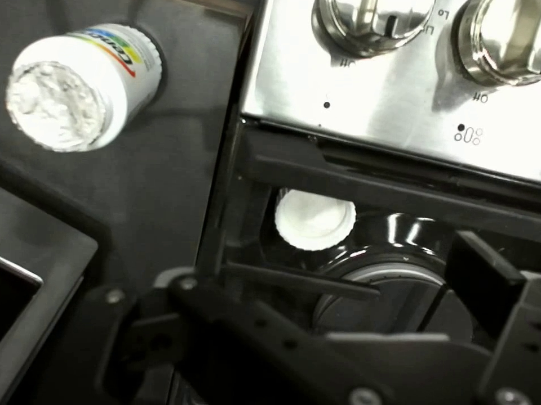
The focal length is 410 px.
Prompt: What's the distance from my viewpoint to the surface at (230, 60) in cm? A rough figure will do. Format: JSON
Response: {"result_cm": 27}

Prompt: Depth order question: does the white bottle at (130, 73) come after the white ridged lid at (315, 221) going away from the camera? Format: JSON
Response: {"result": false}

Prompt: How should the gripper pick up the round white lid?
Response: Close the fingers gently on opposite sides of its rim and lift it straight up.

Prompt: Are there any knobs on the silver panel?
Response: Yes, there are knobs on the silver panel.

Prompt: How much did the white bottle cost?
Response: Can't tell from the photo.

Prompt: Which of the surface at (342, 293) and the surface at (411, 196) is the camera farther from? Format: JSON
Response: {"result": "surface at (342, 293)"}

Prompt: Calculate the distance from the white bottle at (130, 73) to the white ridged lid at (315, 221). [cm] A rough figure will do. Format: JSON
Response: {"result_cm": 14}

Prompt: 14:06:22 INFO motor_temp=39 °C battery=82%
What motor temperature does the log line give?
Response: The log line gives a motor temperature of 39 °C.

